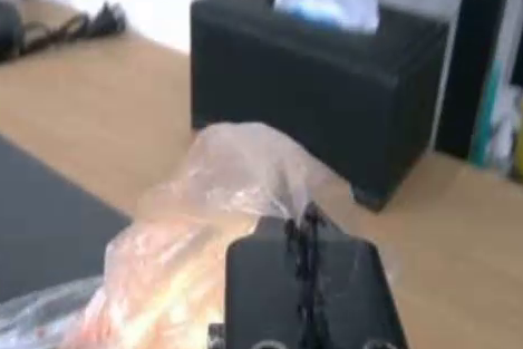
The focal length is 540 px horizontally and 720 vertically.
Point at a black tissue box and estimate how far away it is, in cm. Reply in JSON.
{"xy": [355, 95], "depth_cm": 42.5}
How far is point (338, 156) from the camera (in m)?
0.454
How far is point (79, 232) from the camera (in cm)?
41.6
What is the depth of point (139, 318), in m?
0.154
